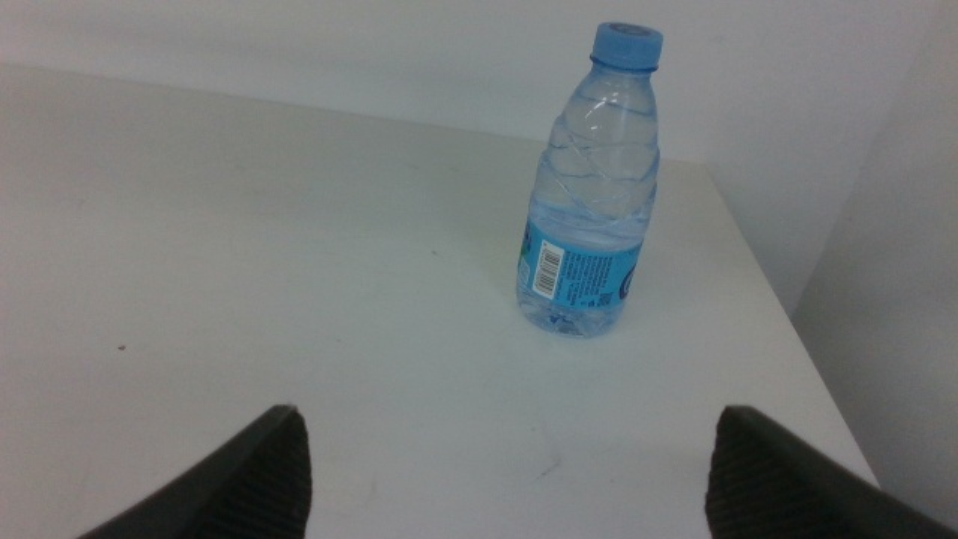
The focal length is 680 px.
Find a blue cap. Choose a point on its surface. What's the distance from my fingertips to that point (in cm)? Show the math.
Where the fingertips would meet: pixel (516, 448), depth ≈ 11.9 cm
Blue cap: pixel (626, 50), depth ≈ 30.6 cm
Ahead = object depth - fingertip depth = 30.6 - 11.9 = 18.7 cm
Right of the fingertips ≈ 6.0 cm
Down from the fingertips ≈ -13.0 cm
Straight-line distance = sqrt(ahead^2 + right^2 + down^2) = sqrt(18.7^2 + 6.0^2 + (-13.0)^2) = 23.6 cm
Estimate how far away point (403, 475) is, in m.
0.29
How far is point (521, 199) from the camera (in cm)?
53.5
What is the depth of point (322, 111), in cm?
62.3
